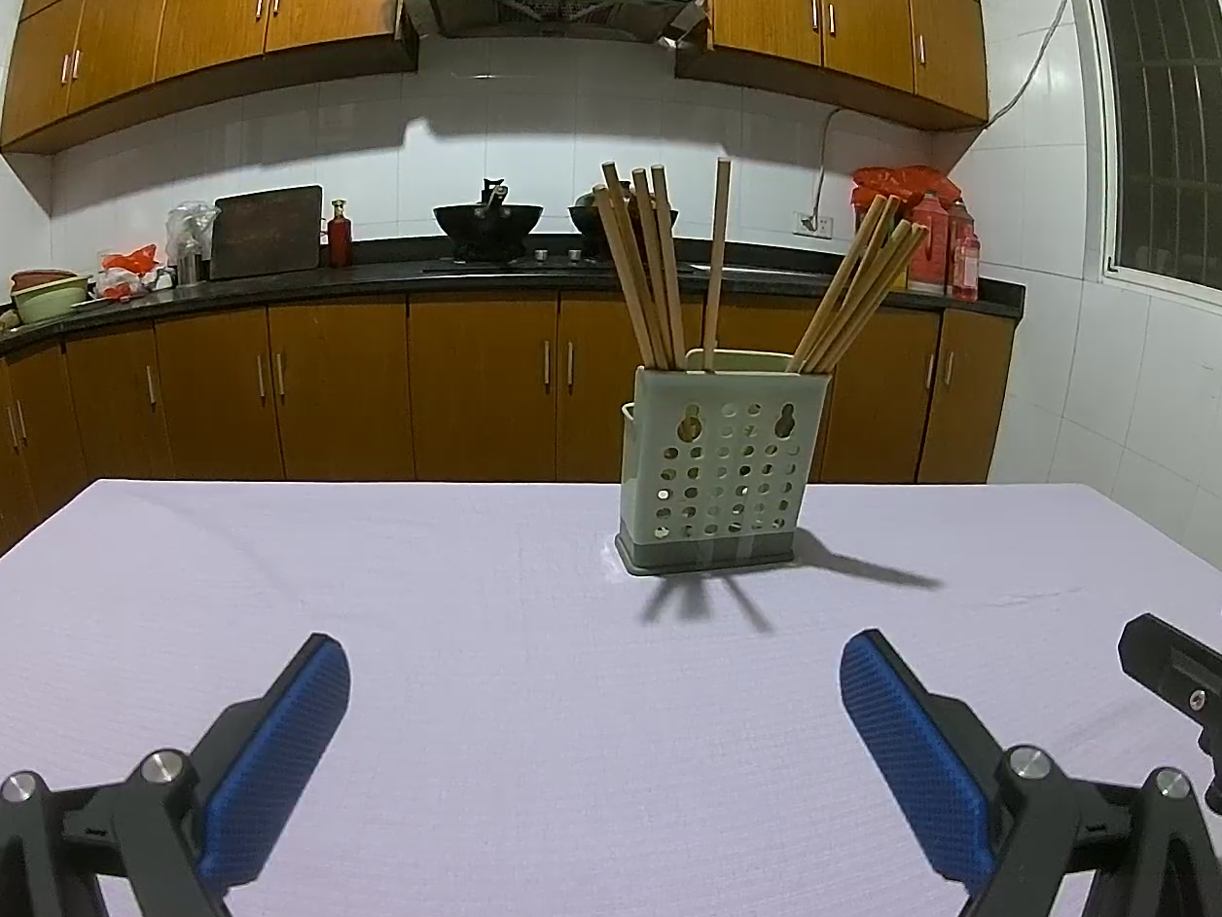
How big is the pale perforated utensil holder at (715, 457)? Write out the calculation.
True size ≈ 15.9 cm
Opposite edges: (718, 567), (727, 350)
Apparent size = sqrt((727 - 718)^2 + (567 - 350)^2) = 217 px
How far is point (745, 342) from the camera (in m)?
1.580
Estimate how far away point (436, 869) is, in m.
0.193
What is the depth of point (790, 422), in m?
0.397
